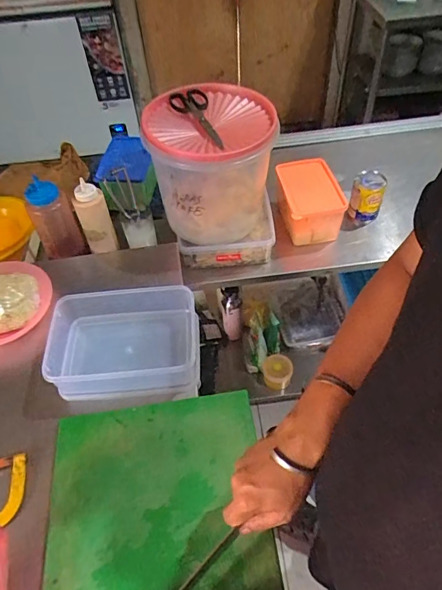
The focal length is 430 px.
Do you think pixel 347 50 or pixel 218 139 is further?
pixel 347 50

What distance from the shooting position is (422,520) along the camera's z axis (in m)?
0.29

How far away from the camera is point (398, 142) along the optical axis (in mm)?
1256

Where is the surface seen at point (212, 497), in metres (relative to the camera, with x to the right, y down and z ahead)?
(-0.012, 0.275, 0.583)

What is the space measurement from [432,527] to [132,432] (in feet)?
1.49

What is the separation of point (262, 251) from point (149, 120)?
35.4cm

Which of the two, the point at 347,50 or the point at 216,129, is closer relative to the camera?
the point at 216,129

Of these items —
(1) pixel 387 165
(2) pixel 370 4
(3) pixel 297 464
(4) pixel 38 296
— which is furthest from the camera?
(2) pixel 370 4

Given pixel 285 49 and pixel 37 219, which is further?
pixel 285 49

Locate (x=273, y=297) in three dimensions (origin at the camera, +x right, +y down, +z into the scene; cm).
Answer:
(19.8, 1.1, 160.9)

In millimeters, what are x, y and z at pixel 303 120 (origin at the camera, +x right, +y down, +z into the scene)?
(488, -1035, 2544)

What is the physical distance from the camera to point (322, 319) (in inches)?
60.42

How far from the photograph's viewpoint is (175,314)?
2.568 ft

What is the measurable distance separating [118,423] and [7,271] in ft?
1.22

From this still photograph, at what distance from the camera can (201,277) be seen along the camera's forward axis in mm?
955

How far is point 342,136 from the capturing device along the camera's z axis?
124.5cm

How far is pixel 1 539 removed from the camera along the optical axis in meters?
0.48

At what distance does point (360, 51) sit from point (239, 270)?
1.72 m

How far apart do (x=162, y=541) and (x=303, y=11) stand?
2.52 meters

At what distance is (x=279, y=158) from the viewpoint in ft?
3.94

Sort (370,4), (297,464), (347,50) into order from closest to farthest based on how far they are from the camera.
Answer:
(297,464) < (370,4) < (347,50)

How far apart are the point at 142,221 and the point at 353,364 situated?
1.883 ft

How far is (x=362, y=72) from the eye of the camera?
2.10 m
